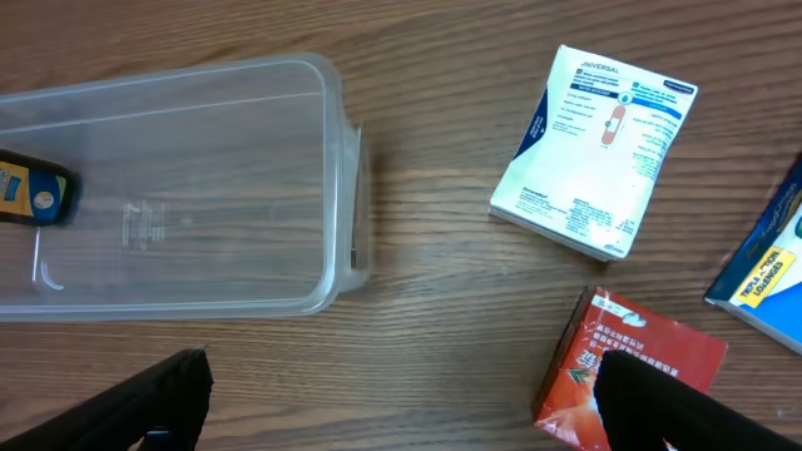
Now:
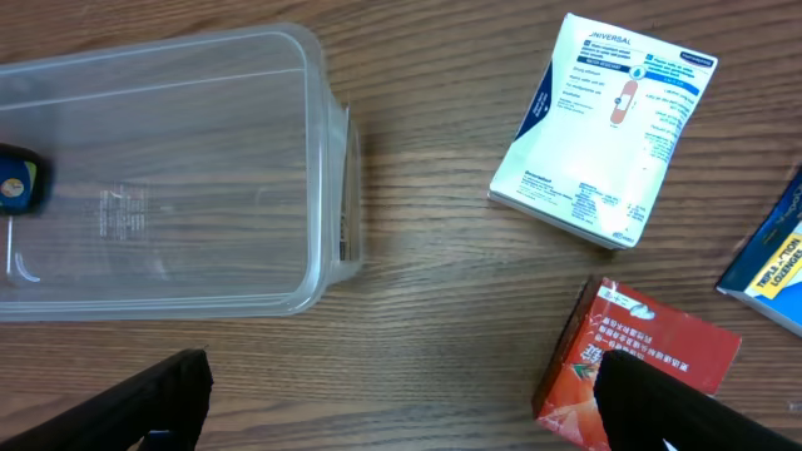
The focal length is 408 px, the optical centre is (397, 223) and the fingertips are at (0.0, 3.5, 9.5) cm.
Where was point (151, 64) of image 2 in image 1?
[181, 88]
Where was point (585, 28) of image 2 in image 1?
[577, 58]
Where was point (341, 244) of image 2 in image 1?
[352, 253]
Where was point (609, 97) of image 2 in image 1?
[600, 120]
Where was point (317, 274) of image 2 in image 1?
[331, 279]
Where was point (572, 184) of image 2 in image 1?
[566, 200]
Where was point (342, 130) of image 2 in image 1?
[354, 149]
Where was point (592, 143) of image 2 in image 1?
[585, 162]
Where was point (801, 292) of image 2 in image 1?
[781, 301]
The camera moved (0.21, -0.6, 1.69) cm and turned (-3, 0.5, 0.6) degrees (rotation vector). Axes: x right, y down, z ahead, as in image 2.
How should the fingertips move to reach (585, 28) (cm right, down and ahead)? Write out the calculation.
In image 1: (577, 58)
Lens distortion: small
With the camera's turn undone = (577, 58) rotated by (3, -0.5, -0.6) degrees = (575, 31)
Disparity in x = 575 - 585 = -10 px
Pixels from centre = 575 - 397 = 178 px
Depth = (focal length × move right - pixels from centre × move ahead) / disparity = (408 × 0.21 - 178 × 1.69) / (-10) = (85.68 - 300.82) / (-10) = -215.14 / (-10) = 21.5 cm
Right of the camera ≈ 10.0 cm
Down from the camera ≈ -10.4 cm
From the fingertips = (right, down, depth) - fingertips = (10.0, -10.4, 21.5) - (0.0, 3.5, 9.5) = (10.0, -13.9, 12.0) cm
Would closing now pinch that exact spot? no
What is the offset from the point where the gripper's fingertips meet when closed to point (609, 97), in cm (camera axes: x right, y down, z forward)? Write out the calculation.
In image 1: (600, 120)
Lens distortion: small
With the camera's turn undone = (600, 120) rotated by (3, -0.5, -0.6) degrees = (597, 95)
Disparity in x = 597 - 609 = -12 px
Pixels from centre = 597 - 397 = 200 px
Depth = (focal length × move right - pixels from centre × move ahead) / disparity = (408 × 0.21 - 200 × 1.69) / (-12) = (85.68 - 338) / (-12) = -252.32 / (-12) = 21.0 cm
Right of the camera = (x - centre x) × depth / focal length = (609 - 397) × 21.0 / 408 = 10.9 cm
Down from the camera = (y - centre y) × depth / focal length = (97 - 223) × 21.0 / 408 = -6.5 cm
From the fingertips = (right, down, depth) - fingertips = (10.9, -6.5, 21.0) - (0.0, 3.5, 9.5) = (10.9, -10.0, 11.5) cm
Would closing now pinch that exact spot? no
